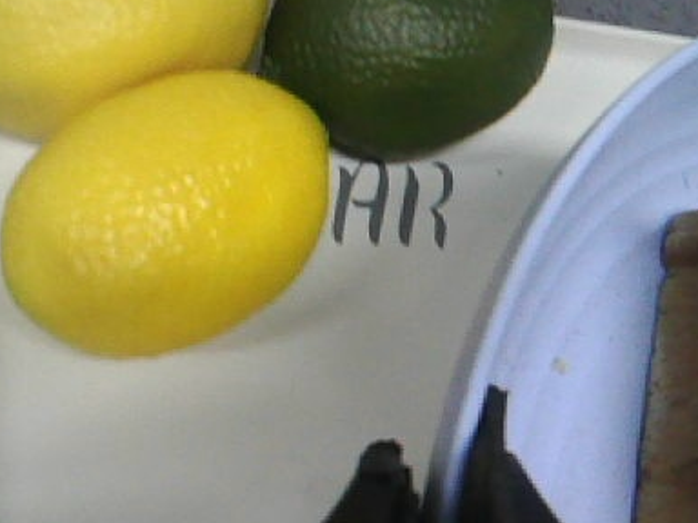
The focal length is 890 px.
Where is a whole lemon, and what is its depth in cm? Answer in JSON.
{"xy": [164, 217], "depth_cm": 18.9}
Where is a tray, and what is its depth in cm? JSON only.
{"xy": [104, 503], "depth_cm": 21.0}
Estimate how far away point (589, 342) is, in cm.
18.5
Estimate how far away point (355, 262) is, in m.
0.263
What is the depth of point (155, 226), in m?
0.189
